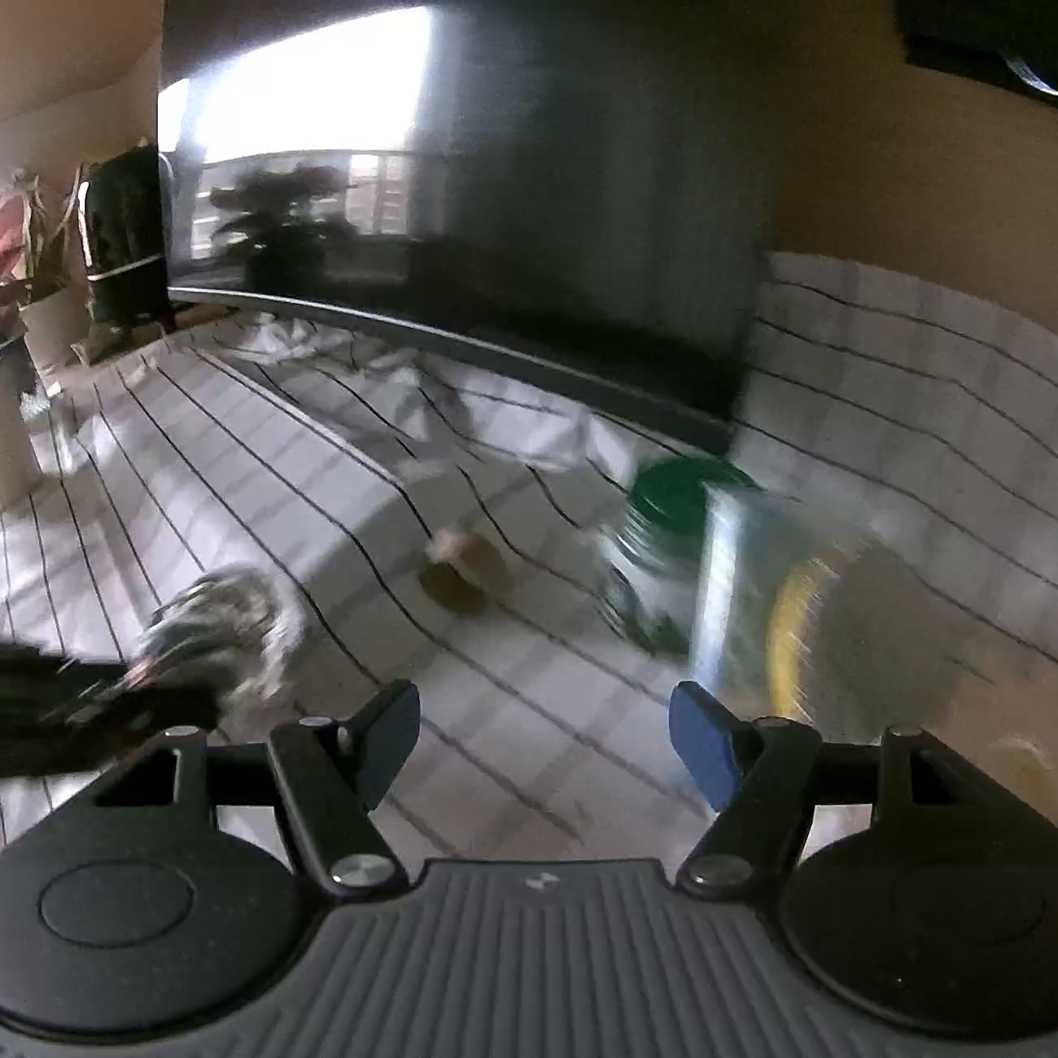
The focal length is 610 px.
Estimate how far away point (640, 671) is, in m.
0.291
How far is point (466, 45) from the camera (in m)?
0.246
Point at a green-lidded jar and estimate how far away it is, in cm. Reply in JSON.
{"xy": [653, 545], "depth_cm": 25.5}
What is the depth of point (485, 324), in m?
0.341
